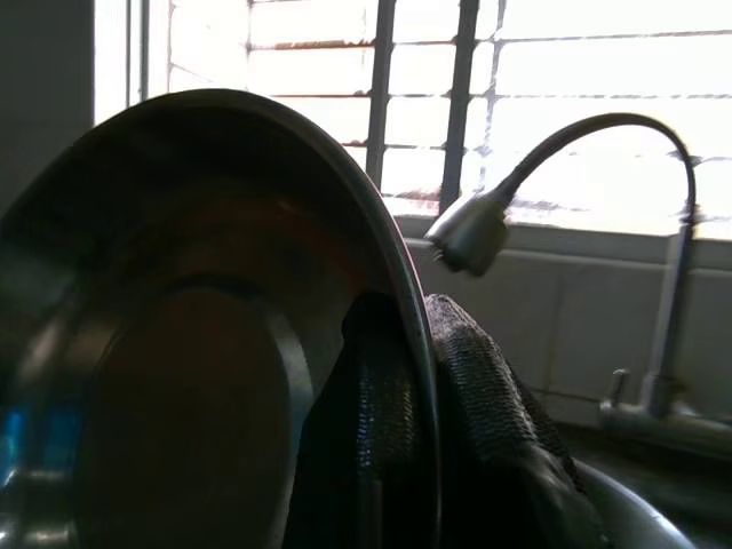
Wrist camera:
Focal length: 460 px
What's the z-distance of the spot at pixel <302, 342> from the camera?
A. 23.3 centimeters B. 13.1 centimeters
B. 13.1 centimeters
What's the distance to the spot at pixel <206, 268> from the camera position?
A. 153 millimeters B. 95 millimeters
A. 153 millimeters
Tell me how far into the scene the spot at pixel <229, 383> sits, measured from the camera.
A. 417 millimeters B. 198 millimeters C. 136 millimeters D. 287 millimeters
C. 136 millimeters
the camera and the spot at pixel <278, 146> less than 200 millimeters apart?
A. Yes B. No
A. Yes
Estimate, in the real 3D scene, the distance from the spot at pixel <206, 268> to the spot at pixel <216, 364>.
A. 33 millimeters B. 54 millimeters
A. 33 millimeters
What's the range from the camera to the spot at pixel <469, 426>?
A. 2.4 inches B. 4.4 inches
A. 2.4 inches
